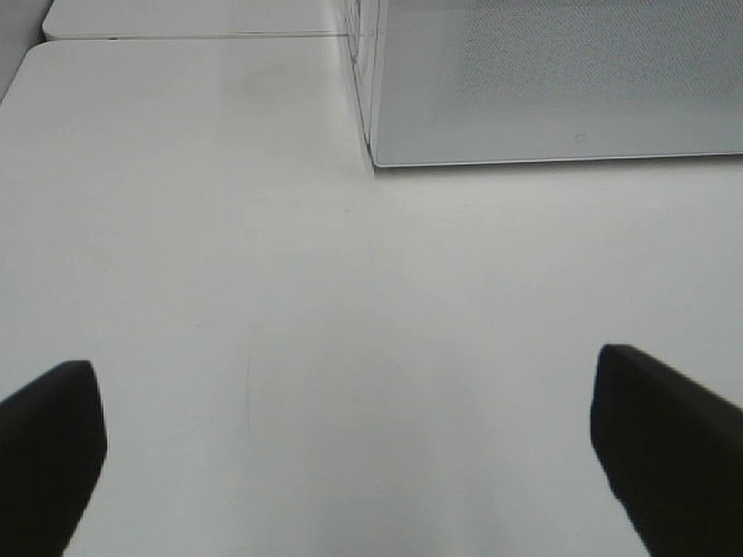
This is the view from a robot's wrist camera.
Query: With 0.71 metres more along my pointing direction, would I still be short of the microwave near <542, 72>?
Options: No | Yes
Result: No
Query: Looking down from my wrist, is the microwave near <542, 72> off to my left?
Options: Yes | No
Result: No
